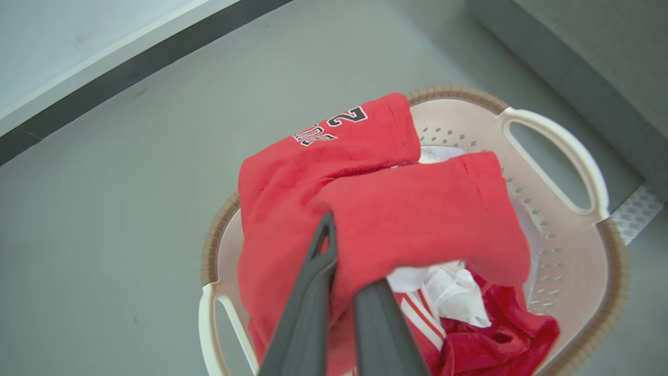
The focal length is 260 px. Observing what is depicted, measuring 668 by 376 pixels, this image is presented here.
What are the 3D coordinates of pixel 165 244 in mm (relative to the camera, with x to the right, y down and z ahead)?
(-248, 66, 364)

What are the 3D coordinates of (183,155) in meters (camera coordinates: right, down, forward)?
(-0.245, -0.071, 0.403)

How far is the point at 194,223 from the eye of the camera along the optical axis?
0.37 m

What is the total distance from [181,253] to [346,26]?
1.550 feet

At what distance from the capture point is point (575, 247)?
0.20 m

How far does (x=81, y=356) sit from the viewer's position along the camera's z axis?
326 millimetres

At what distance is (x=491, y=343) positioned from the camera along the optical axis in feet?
0.58

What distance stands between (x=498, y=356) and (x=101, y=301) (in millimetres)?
482

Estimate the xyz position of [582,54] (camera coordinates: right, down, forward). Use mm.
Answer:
(280, -165, 271)

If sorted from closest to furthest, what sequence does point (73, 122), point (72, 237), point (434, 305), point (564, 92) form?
point (434, 305) → point (564, 92) → point (72, 237) → point (73, 122)

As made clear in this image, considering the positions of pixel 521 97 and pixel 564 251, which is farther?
pixel 521 97

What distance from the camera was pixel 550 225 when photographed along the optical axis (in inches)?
8.53

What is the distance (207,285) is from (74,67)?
46.2 cm

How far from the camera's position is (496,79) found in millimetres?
406

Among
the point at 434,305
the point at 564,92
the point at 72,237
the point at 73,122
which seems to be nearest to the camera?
the point at 434,305

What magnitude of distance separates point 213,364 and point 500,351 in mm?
196

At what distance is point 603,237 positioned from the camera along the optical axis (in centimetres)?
18.1

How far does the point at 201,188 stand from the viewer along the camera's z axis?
0.39 m

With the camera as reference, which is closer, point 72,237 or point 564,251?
point 564,251

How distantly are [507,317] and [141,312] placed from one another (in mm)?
430

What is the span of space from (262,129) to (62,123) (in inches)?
14.74

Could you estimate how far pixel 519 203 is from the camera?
9.29 inches

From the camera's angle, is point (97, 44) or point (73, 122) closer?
point (97, 44)
